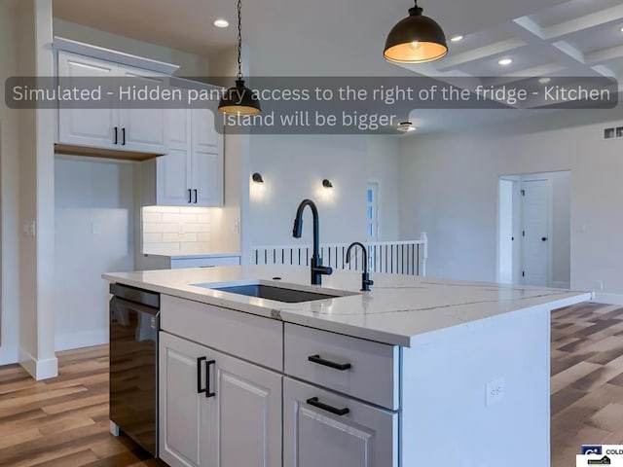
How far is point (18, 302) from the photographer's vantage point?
411 centimetres

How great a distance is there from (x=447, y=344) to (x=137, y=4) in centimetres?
384

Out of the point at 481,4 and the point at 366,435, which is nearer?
the point at 366,435

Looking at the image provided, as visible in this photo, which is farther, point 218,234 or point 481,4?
point 218,234

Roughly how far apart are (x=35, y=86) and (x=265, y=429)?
3.49 metres

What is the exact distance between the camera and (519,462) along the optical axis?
5.75ft

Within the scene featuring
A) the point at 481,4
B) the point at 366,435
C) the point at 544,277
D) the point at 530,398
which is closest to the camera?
the point at 366,435

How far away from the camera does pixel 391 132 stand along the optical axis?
30.8ft

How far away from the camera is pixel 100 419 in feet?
9.50

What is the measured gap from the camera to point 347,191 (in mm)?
8555

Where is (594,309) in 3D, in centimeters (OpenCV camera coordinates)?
(410, 111, 668)

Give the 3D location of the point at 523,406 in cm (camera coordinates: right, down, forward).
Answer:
(81, 66, 176)

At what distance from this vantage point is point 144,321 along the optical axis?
2348 millimetres

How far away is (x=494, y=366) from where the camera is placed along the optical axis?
1.61 m

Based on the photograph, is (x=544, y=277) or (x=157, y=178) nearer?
(x=157, y=178)

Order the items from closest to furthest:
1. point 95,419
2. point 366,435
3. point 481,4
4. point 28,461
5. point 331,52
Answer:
1. point 366,435
2. point 28,461
3. point 95,419
4. point 481,4
5. point 331,52

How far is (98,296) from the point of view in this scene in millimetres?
4625

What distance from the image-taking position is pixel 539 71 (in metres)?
6.14

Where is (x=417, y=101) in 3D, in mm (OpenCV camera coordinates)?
(1582, -1975, 6902)

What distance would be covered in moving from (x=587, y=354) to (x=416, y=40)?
363 cm

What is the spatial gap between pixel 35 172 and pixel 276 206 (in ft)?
14.0

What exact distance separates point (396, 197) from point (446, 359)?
9.00 meters

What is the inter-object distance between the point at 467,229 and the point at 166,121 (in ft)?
20.7
